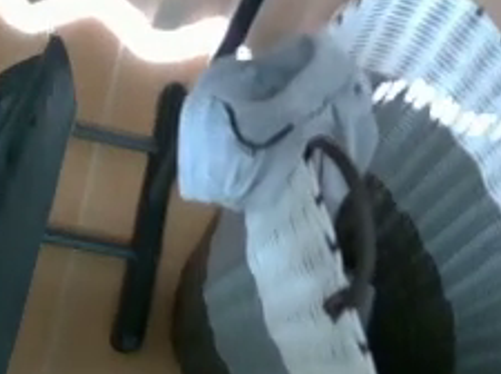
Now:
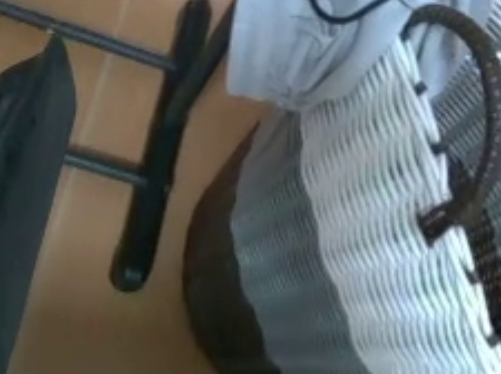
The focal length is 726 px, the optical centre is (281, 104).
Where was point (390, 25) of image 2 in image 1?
[295, 149]
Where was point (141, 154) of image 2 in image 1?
[131, 230]
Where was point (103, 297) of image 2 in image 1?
[106, 358]
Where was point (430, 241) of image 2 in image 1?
[334, 319]
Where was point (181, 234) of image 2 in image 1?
[170, 297]
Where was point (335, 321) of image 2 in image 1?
out of view
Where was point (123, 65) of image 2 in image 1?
[110, 152]
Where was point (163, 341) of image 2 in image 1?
out of view
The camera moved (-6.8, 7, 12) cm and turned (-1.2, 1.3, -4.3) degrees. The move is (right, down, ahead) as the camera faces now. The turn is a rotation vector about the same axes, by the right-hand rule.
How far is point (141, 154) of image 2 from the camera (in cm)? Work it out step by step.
Same point in image 1: (131, 230)
Lens distortion: small
Without the rotation = (131, 230) rotated by (1.2, -1.3, 4.3) degrees = (106, 203)
Disparity in y = 203 − 154 = 49 px
Pixels from centre = 203 − 104 = 99 px
Depth = (focal length × move down − pixels from centre × move ahead) ÷ disparity = (726 × 7 − 99 × 12) ÷ 49 = (5082 − 1188) ÷ 49 = 3894 ÷ 49 = 79.5 cm
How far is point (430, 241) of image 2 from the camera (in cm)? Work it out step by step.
Same point in image 1: (334, 319)
Lens distortion: small
Without the rotation = (334, 319) rotated by (1.2, -1.3, 4.3) degrees = (302, 305)
Disparity in x = 302 − 430 = -128 px
Pixels from centre = 302 − 281 = 21 px
Depth = (focal length × move right − pixels from centre × move ahead) ÷ disparity = (726 × (-6.8) − 21 × 12) ÷ (-128) = (-4936.8 − 252) ÷ (-128) = -5188.8 ÷ (-128) = 40.5 cm
